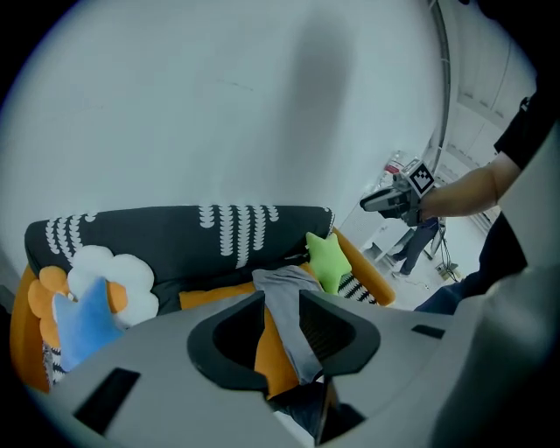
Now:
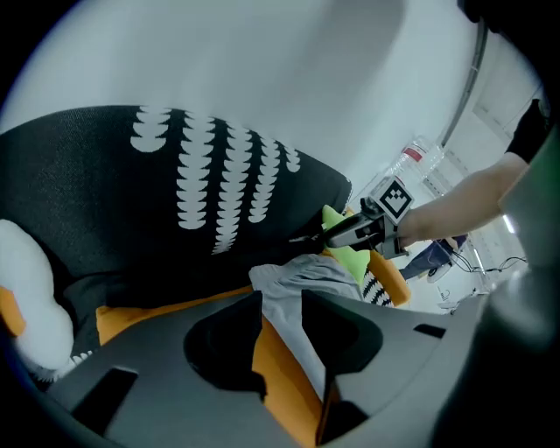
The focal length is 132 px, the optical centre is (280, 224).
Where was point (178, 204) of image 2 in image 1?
[220, 245]
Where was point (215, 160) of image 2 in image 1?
[234, 226]
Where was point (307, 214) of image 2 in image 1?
[294, 240]
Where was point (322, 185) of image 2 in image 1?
[300, 221]
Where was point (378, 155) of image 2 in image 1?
[353, 182]
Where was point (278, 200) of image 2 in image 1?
[269, 237]
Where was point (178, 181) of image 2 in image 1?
[221, 236]
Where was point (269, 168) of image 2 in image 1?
[260, 223]
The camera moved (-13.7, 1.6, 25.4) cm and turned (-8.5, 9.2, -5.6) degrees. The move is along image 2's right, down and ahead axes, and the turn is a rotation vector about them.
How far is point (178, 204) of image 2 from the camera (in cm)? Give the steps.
Match in image 1: (220, 245)
Lens distortion: too large to triangulate
Estimated depth ≈ 17.1 cm
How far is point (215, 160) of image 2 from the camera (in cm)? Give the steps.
Match in image 1: (234, 226)
Lens distortion: too large to triangulate
Estimated depth ≈ 17.6 cm
